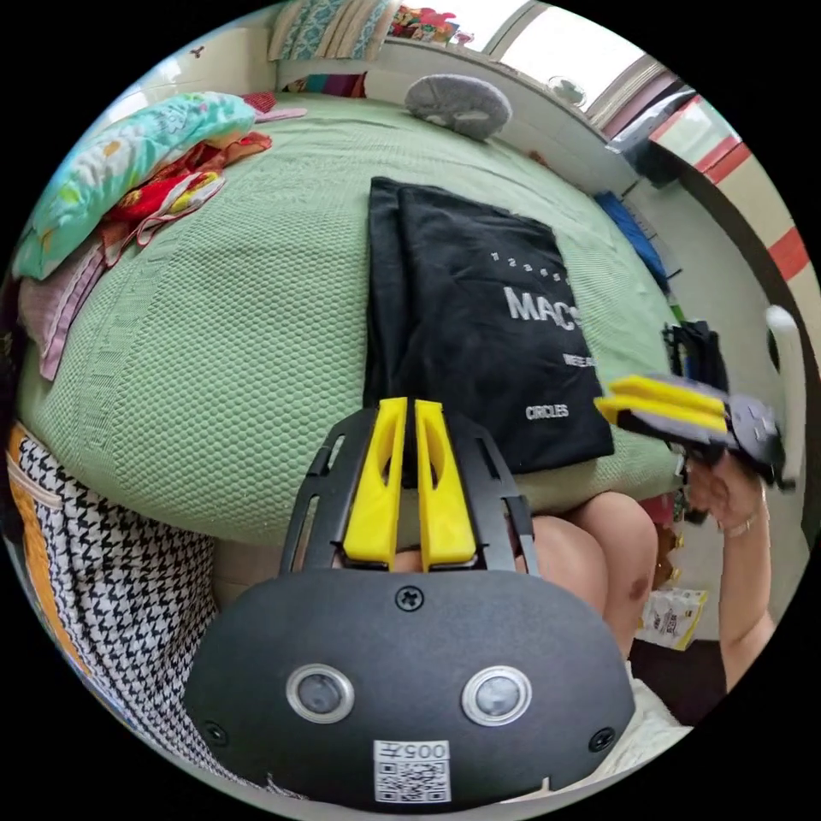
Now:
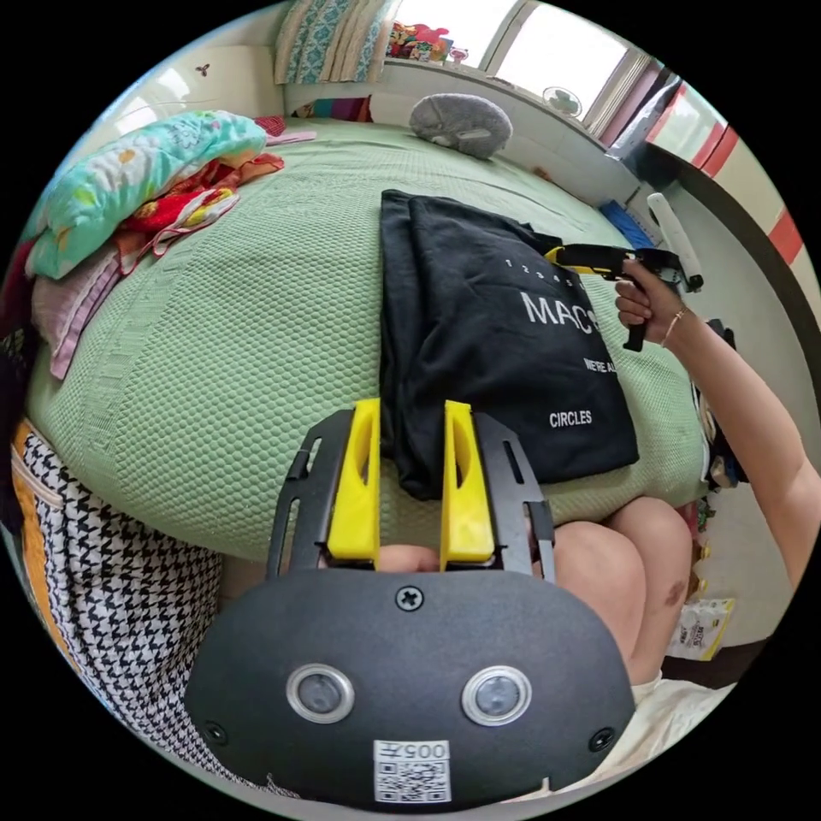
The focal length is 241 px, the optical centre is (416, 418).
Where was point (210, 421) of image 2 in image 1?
[205, 416]
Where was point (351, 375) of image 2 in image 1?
[338, 369]
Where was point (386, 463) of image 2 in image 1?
hidden
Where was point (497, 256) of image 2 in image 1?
[484, 250]
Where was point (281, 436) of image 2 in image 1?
[274, 430]
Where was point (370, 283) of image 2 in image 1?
[357, 276]
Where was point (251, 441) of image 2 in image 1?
[246, 435]
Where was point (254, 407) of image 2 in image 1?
[246, 402]
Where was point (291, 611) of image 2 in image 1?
on the gripper
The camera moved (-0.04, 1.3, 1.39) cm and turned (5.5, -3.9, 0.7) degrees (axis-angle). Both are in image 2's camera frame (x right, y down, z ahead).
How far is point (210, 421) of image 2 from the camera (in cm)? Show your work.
Same point in image 1: (205, 416)
Lens distortion: too large to triangulate
Depth ≈ 14.2 cm
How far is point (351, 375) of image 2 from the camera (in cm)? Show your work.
Same point in image 1: (338, 369)
Lens distortion: small
Corrected for the turn = (338, 369) rotated by (-5.5, 3.9, -0.7) degrees = (356, 394)
Disparity in y = 394 - 375 = 19 px
Pixels from centre = 394 - 418 = -24 px
Depth = (focal length × move down - pixels from centre × move ahead) / disparity = (241 × 1.3 - (-24) × 1.39) / 19 = (313.3 - (-33.36)) / 19 = 346.66 / 19 = 18.2 cm
